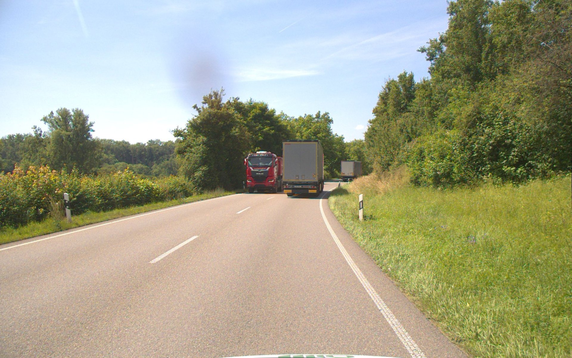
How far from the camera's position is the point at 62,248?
10360mm

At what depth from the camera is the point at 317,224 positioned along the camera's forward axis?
15.8 meters

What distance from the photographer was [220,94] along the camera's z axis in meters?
45.9

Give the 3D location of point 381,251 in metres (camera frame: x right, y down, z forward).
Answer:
(1.81, 1.42, 9.56)

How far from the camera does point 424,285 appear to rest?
655 cm

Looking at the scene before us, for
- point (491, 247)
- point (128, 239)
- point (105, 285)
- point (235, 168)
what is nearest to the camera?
point (105, 285)

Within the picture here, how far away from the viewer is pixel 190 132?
47.1m

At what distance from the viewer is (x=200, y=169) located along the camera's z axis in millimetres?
42763

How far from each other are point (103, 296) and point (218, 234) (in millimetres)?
6621

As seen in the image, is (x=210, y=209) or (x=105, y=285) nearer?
(x=105, y=285)

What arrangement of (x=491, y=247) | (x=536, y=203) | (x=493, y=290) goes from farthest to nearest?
(x=536, y=203) → (x=491, y=247) → (x=493, y=290)

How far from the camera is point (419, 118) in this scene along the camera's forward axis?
160 ft

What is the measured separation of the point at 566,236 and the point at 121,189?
20.8 m

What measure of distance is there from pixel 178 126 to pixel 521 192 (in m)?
36.9

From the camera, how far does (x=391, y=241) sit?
10.5 m

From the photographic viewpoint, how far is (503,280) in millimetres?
6180

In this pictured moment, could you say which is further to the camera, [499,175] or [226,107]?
[226,107]

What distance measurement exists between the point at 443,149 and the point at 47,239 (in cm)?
1699

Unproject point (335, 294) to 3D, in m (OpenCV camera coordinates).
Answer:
(0.58, 1.49, 6.35)

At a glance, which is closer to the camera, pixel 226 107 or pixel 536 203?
pixel 536 203

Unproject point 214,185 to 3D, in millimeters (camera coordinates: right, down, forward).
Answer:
(-6843, 827, 43390)

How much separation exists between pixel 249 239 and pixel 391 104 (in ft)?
186

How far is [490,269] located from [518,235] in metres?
3.13
